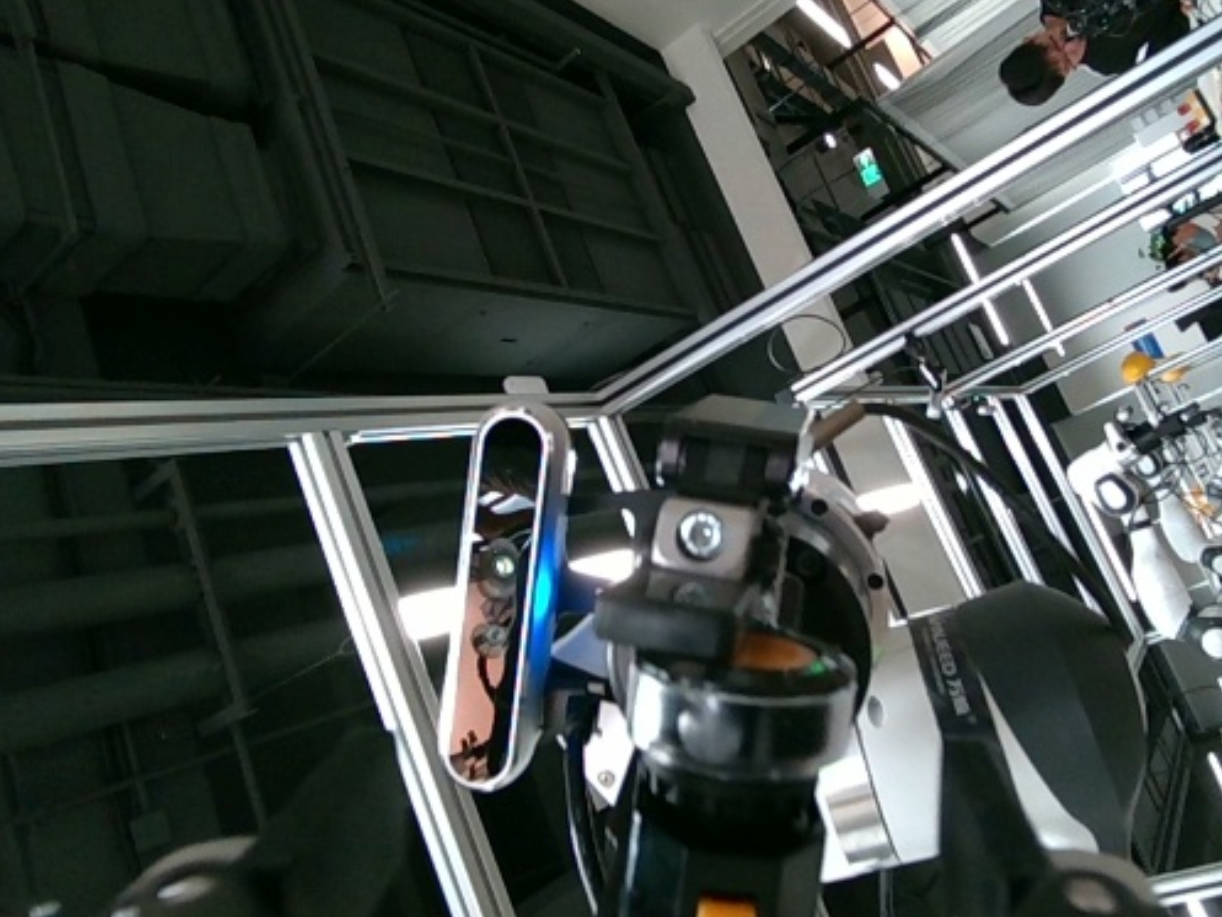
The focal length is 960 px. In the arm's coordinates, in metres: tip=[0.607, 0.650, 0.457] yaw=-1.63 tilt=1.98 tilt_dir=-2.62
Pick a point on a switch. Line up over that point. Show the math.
Switch: at (736, 805)
Going straight down, the gripper lands at: (830, 705)
Offset right in the image ≈ -0.007 m
Offset up in the image ≈ 0.014 m (as if seen from straight overhead; perspective puts the point's pixel below the landing spot)
Image right, in the arm's axes = (cos(yaw), sin(yaw)) = (cos(-1.63), sin(-1.63)) = (-0.059, -0.998)
Image up, in the arm's axes = (-sin(yaw), cos(yaw)) = (0.998, -0.059)
Move = offset right * image right + offset up * image up = -0.007 * (-0.059, -0.998) + 0.014 * (0.998, -0.059) = (0.014, 0.006) m
Target = tip + move = (0.607, 0.650) + (0.014, 0.006) = (0.621, 0.656) m
Length of the move = sqrt(0.014^2 + 0.006^2) = 0.015 m
Already lined up (within 0.02 m)? 0.015 < 0.02, so yes
